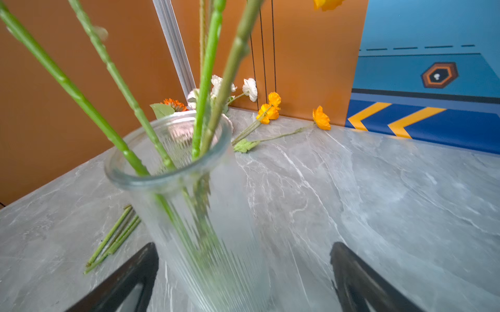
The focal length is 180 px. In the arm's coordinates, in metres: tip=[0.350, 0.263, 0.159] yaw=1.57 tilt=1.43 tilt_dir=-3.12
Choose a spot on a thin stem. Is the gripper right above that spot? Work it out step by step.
Thin stem: pixel (240, 49)
Going straight down, the gripper lands: below the image
Offset right in the image ~ 0.014 m
Offset up in the image ~ 0.013 m
Image right, in the arm's axes = (cos(yaw), sin(yaw)) = (cos(1.57), sin(1.57)) = (0.001, 1.000)
Image up, in the arm's axes = (-sin(yaw), cos(yaw)) = (-1.000, 0.001)
Move = offset right * image right + offset up * image up = 0.014 * (0.001, 1.000) + 0.013 * (-1.000, 0.001) = (-0.013, 0.014) m
Goal = tip + move = (0.350, 0.263) + (-0.013, 0.014) = (0.337, 0.277) m
Length of the move = sqrt((-0.013)**2 + 0.014**2) = 0.019 m
Lined up (within 0.02 m)? 0.019 < 0.02, so yes
